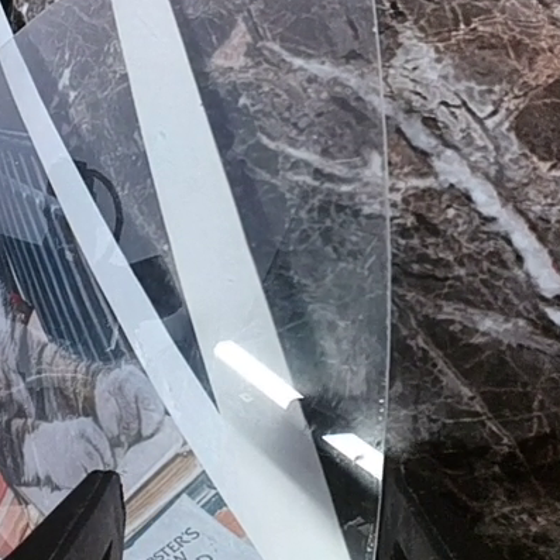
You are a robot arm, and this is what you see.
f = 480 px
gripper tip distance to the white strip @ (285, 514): 23 millimetres
